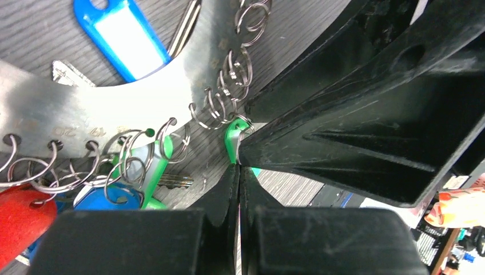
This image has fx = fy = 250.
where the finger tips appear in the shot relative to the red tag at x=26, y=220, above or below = above
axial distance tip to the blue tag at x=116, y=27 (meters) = 0.007
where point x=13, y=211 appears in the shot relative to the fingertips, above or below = below
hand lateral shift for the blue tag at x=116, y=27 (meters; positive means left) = +0.044
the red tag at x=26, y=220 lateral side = left
